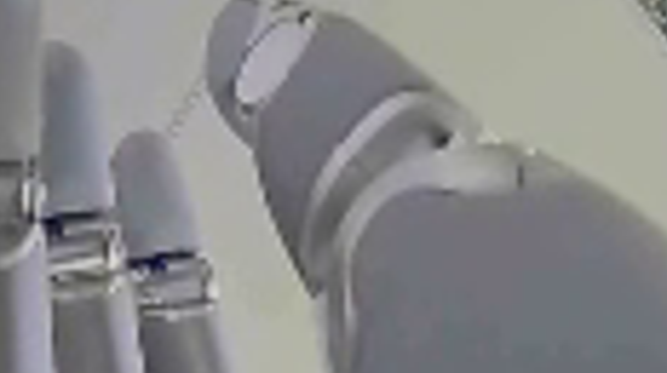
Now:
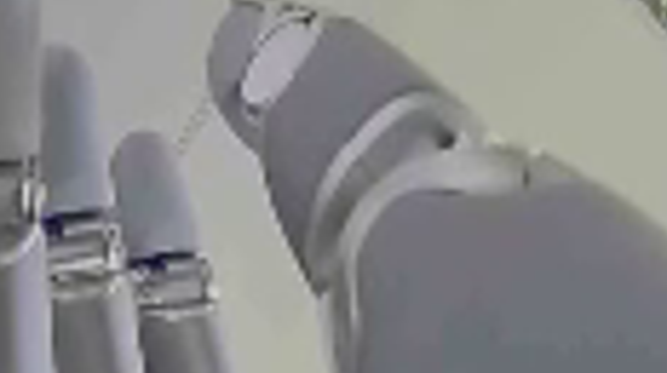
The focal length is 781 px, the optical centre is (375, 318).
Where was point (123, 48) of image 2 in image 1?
[116, 36]
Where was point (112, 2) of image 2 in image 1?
out of view
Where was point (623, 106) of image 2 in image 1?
[612, 97]
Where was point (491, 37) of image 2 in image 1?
[480, 26]
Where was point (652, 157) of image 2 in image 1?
[640, 149]
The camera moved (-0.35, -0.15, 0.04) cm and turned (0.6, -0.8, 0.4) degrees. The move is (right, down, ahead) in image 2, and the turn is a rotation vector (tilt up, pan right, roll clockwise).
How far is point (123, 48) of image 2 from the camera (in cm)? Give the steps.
Match in image 1: (116, 36)
Lens distortion: too large to triangulate
Depth ≈ 115.6 cm
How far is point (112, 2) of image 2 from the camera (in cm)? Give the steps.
Match in image 1: out of view, so can't triangulate
Depth ≈ 114.6 cm
